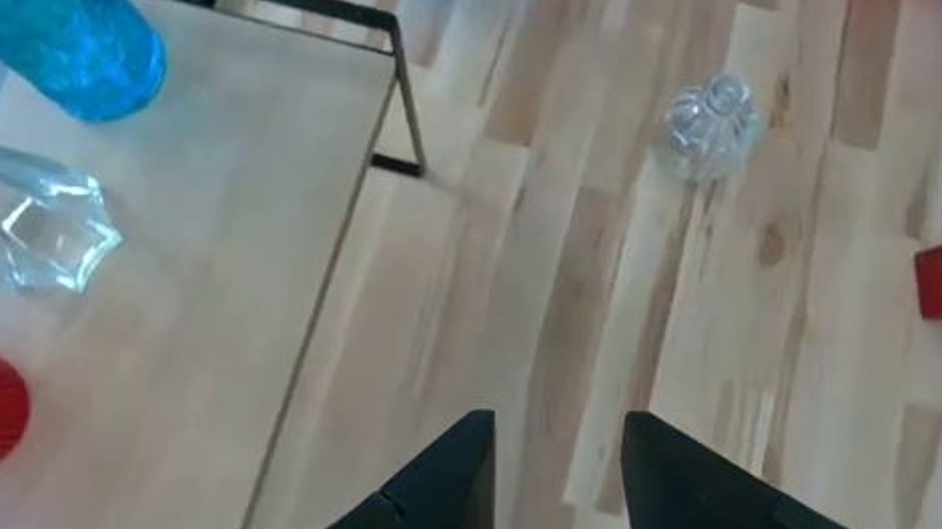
[request] Which side, right or left, should the arm veer to avoid clipping the textured teal-blue vase?
[reply] right
[request] Dragging the textured teal-blue vase to the right in the image: toward the centre or away from the centre?
[reply] toward the centre
